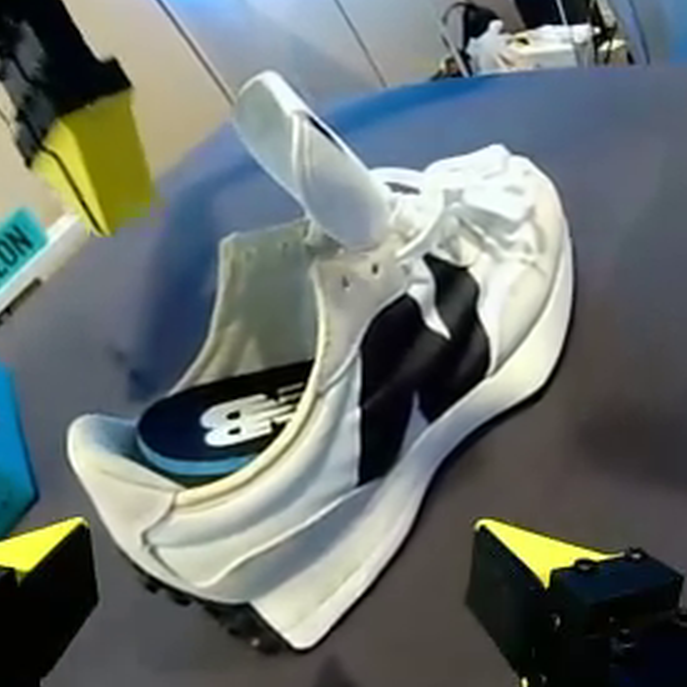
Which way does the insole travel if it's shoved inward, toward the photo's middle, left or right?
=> right
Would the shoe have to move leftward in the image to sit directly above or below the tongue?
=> yes
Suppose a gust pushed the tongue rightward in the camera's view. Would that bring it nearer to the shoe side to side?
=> yes
